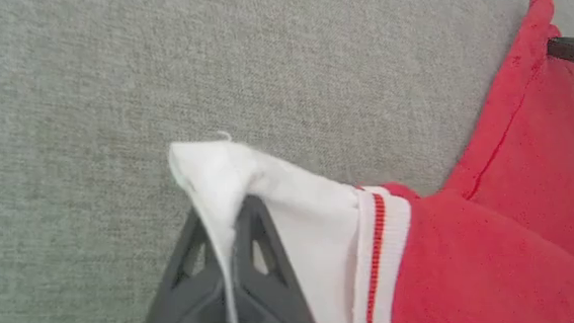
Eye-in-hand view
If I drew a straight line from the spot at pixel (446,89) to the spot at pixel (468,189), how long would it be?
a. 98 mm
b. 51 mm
b
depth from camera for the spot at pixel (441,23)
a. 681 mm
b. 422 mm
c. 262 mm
c
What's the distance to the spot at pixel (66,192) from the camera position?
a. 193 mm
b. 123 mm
b
